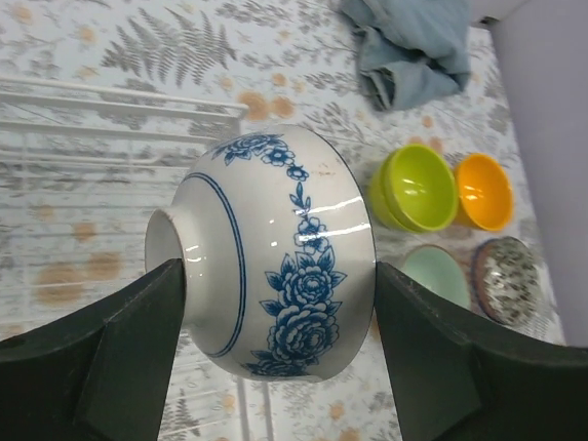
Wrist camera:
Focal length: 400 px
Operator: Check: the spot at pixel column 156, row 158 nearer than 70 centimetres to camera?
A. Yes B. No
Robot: A
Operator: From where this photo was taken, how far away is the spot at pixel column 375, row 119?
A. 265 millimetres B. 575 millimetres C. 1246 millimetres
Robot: B
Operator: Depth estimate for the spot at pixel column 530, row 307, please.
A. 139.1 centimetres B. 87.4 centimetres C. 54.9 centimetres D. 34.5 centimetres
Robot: C
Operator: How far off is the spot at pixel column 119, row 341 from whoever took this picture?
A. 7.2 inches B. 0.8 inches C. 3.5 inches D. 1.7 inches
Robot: C
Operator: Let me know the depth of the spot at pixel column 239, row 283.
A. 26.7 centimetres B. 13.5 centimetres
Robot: B
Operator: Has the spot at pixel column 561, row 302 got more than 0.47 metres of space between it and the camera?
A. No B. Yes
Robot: B
